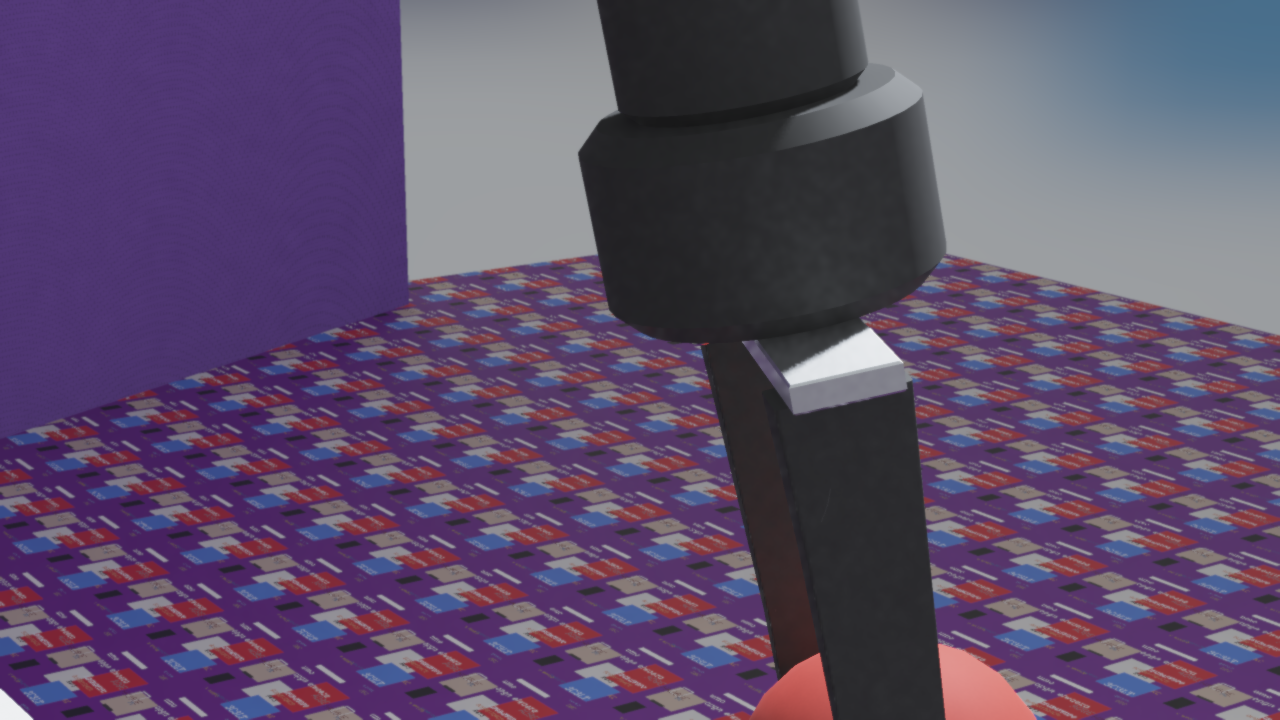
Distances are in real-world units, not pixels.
1. Find the distance between point (238, 277) and point (257, 382). Roughly is fine. Reply in plain English.
The distance of point (238, 277) from point (257, 382) is about 29 cm.
2. Depth to point (317, 33), please. Roughly is fine. Reply in plain English.
Looking through the camera, point (317, 33) is about 539 cm away.
3. What depth does the camera see point (675, 303) at? Roughly is fine. Reply in plain English.
The camera sees point (675, 303) at a depth of 45 cm.
